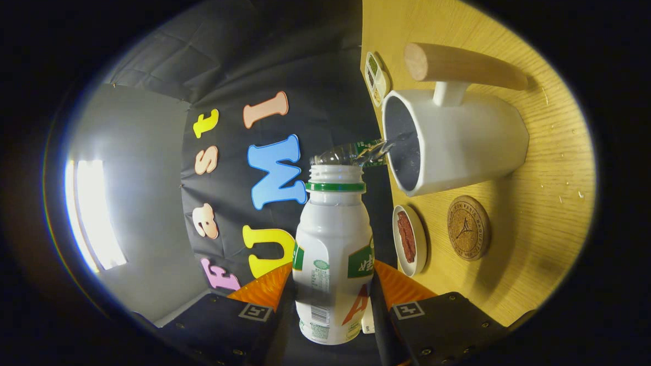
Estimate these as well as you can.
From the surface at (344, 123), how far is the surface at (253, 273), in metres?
1.044 metres
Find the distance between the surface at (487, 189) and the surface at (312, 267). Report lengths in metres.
0.152 metres
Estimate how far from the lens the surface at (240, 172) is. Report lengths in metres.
0.917 metres
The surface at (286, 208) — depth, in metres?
0.836 metres
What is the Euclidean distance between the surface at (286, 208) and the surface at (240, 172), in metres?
0.360 metres
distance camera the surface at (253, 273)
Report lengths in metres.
0.851 metres
